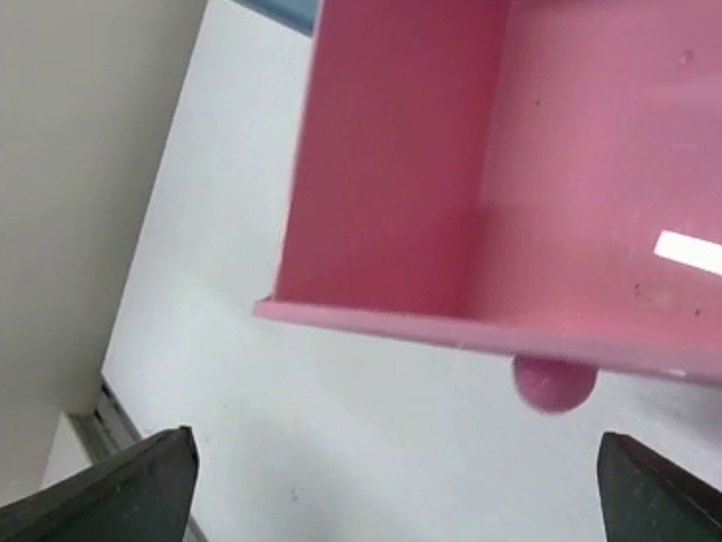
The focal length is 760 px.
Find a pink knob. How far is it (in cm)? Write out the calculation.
Position in the image: (548, 385)
Edges: (516, 381), (590, 392)
Size in the image = sqrt((590 - 516)^2 + (392 - 381)^2) = 75 px
True size: about 1.6 cm
Distance = focal length * true size / size in the image = 760 * 1.6 / 75 = 16.2 cm
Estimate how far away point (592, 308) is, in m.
0.208
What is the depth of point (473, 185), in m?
0.241
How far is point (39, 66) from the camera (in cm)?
69.1
